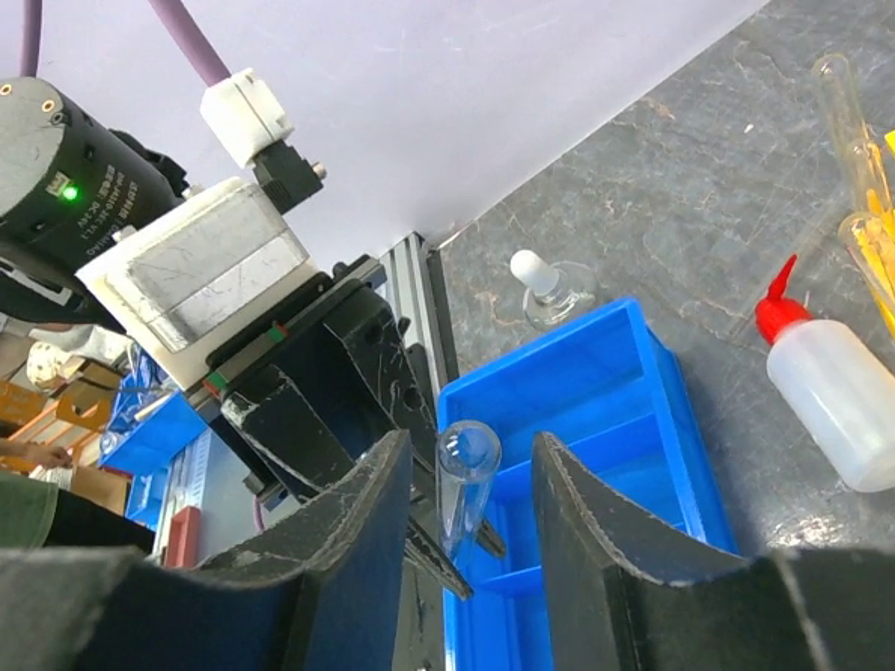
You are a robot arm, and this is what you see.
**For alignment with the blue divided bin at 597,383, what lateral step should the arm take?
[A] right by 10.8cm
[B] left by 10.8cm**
[A]

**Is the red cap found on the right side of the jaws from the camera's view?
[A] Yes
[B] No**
[A]

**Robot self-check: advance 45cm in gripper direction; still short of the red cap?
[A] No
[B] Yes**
[A]

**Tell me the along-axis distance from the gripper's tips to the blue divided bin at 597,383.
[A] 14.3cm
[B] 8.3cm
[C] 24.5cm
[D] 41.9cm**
[C]

